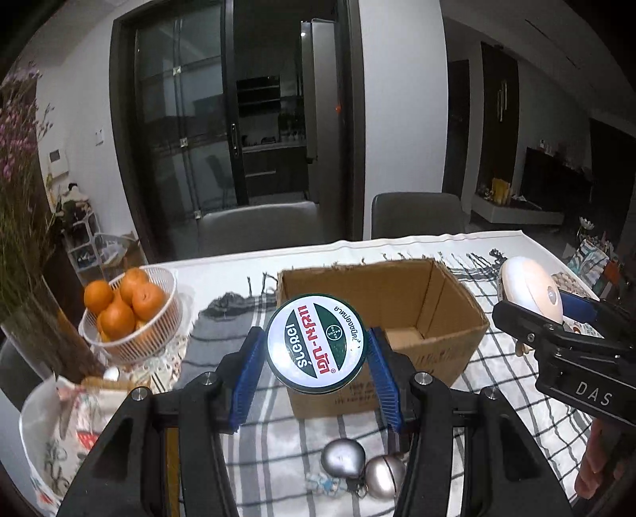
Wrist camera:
how far away is the point at (481, 209) from the point at (175, 222)
A: 642 cm B: 297 cm C: 1388 cm
Answer: B
So how far away from us is the point at (190, 230) in this picture?
A: 155 cm B: 224 cm C: 107 cm D: 322 cm
Answer: A
Work out how far the point at (493, 269) is from the camera's viewpoint.
A: 93 cm B: 55 cm C: 32 cm D: 19 cm
Answer: B
Can you tell if the point at (175, 222) is closer to the camera than the point at (341, 395)?
A: Yes B: No
Answer: B
Is the point at (270, 422) less than 20 cm from the camera?
A: Yes B: No
Answer: B
Checking: how far is the point at (481, 209) from my camera right now?
A: 485 cm B: 1055 cm C: 223 cm
Answer: C
Estimate the distance from the camera to the point at (237, 341).
A: 24 cm B: 113 cm C: 41 cm D: 68 cm
Answer: C
how far is it the point at (493, 269) to the point at (237, 341)
A: 66 cm B: 45 cm
Answer: A
